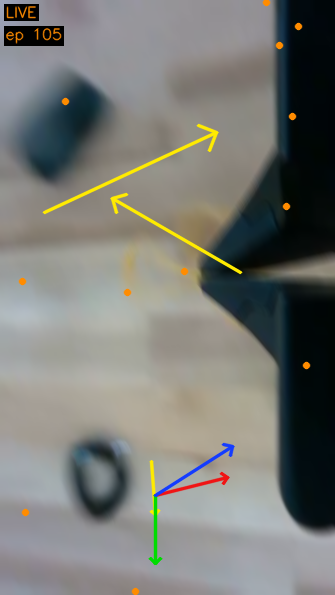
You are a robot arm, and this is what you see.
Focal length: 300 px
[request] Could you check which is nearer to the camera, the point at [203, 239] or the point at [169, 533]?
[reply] the point at [203, 239]
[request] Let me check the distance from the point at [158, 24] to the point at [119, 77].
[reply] 3.3cm
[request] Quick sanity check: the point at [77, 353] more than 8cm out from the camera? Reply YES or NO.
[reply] YES
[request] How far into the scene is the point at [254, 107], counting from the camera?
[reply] 15.5cm
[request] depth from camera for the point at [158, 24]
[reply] 16.0cm
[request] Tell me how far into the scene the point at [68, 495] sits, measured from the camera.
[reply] 20.8cm
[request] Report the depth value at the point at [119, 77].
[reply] 16.8cm
